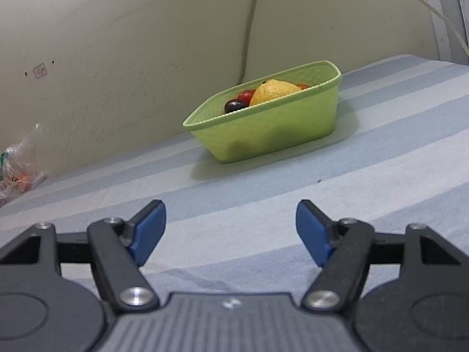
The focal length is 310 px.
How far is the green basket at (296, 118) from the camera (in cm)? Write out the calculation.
Real size ≈ 14.5 cm
Opposite edges: (195, 136), (337, 93)
Size in pixels = √((337 - 195)² + (136 - 93)²) = 148 px
Distance = focal length × real size / size in pixels = 310 × 14.5 / 148 = 30.4 cm
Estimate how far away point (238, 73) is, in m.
0.521
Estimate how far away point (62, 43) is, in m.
0.511
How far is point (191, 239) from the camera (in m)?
0.216
